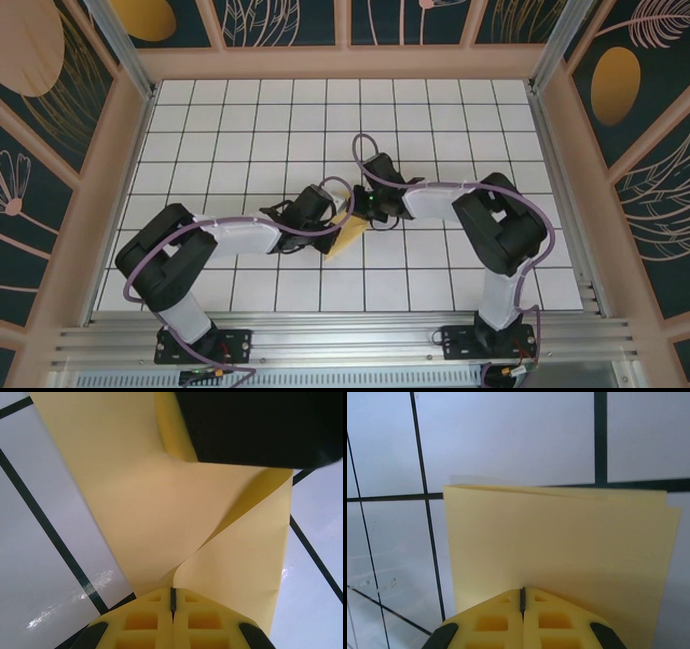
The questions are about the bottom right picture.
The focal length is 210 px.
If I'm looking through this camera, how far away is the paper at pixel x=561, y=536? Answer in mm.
81 millimetres
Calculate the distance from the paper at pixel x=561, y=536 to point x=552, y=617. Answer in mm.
29 millimetres
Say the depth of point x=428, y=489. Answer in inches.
4.8 inches
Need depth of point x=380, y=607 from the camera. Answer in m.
0.201 metres
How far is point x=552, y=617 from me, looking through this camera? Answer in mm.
71 millimetres
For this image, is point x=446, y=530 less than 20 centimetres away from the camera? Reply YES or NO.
YES
